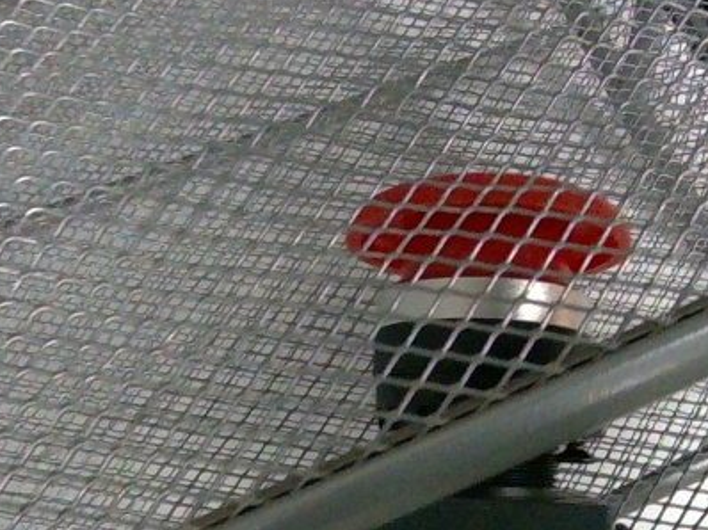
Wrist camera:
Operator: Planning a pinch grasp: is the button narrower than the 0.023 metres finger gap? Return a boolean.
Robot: True
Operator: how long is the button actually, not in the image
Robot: 0.033 metres.
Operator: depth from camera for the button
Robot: 0.087 metres.
